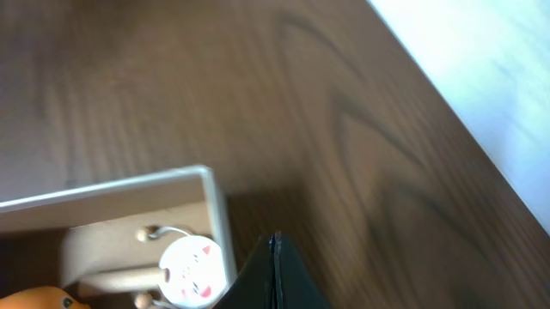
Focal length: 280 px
Prompt: If you stretched a string from the point at column 107, row 18 straight to the point at column 478, row 232, how long would it be (mm)?
Response: About 413 millimeters.

Prompt: Need depth of the point at column 50, row 151 from the camera. I need it in mm.
Response: About 238 millimeters.

Prompt: what is distance of the point at column 478, row 232 to the camera
I need it in mm.
Response: About 250 millimeters.

Prompt: how far is it the point at column 50, row 151 to the point at column 58, row 140
I need it in mm.
Response: About 11 millimeters.

Prompt: Let me know the depth of the point at column 519, row 84. I need it in mm.
Response: About 229 millimeters.

Prompt: how far apart the point at column 519, row 84 and the point at column 90, row 219
I need it in mm.
Response: About 367 millimeters.

